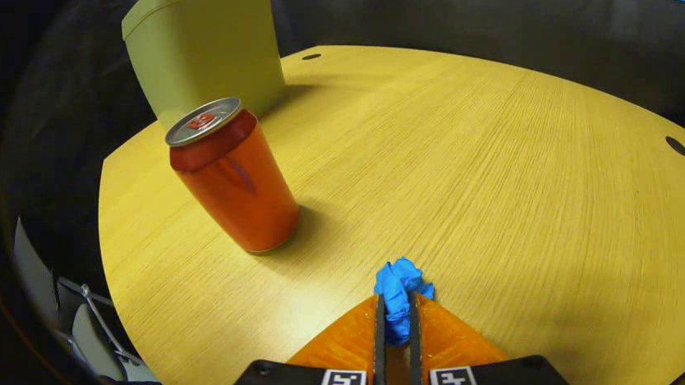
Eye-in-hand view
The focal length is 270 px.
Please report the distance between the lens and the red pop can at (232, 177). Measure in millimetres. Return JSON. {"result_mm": 153}
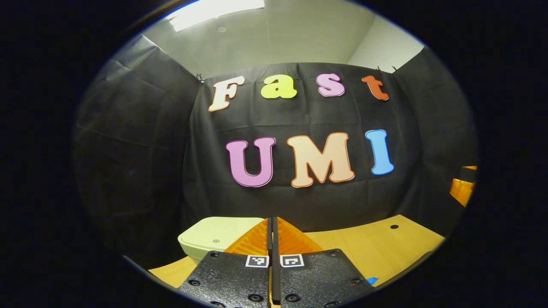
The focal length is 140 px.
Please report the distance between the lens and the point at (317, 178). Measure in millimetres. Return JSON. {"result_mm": 652}
